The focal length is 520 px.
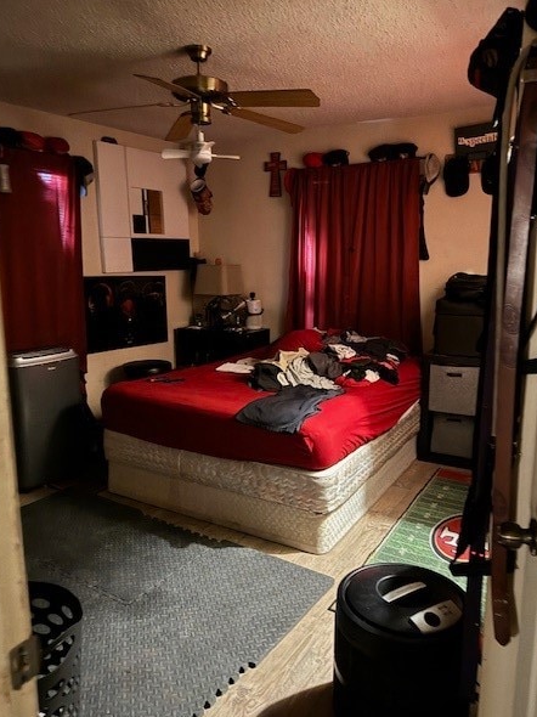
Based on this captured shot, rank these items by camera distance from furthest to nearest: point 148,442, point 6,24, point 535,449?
point 148,442
point 6,24
point 535,449

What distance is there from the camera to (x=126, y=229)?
14.7 ft

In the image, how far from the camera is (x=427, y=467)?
3.74 metres

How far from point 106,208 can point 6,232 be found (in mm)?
936

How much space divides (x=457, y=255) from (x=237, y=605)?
3.13 metres

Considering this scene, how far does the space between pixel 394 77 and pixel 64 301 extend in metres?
2.81

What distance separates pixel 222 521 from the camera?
9.61ft

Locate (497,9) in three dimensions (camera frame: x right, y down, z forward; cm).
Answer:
(102, -156, 227)

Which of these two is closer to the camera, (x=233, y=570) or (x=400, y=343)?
(x=233, y=570)

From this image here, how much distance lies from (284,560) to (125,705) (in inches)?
39.5

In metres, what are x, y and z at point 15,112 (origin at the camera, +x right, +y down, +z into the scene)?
(-1.80, -1.75, 3.66)

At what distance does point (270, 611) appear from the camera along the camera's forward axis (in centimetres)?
222

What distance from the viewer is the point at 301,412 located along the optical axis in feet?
8.76

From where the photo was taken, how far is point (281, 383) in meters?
3.23

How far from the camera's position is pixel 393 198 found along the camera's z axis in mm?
4212

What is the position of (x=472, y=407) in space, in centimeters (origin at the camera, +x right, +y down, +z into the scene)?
(141, 34, 357)

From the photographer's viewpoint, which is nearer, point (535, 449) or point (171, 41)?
point (535, 449)

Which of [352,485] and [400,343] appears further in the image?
[400,343]

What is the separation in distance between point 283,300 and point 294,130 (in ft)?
6.93

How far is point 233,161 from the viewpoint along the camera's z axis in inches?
198

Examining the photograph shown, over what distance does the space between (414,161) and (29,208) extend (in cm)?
294

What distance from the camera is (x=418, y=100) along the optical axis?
143 inches

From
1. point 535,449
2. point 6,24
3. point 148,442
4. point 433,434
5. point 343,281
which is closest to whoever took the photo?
point 535,449
